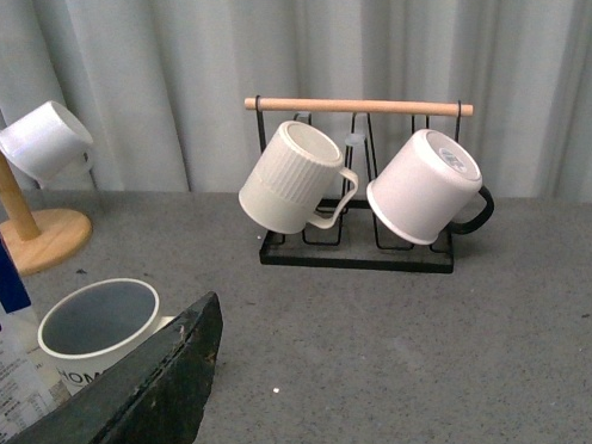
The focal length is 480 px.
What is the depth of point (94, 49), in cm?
57.8
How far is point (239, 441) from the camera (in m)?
0.367
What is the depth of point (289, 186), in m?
0.477
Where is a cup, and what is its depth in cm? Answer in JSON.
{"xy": [300, 162], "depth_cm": 46.4}
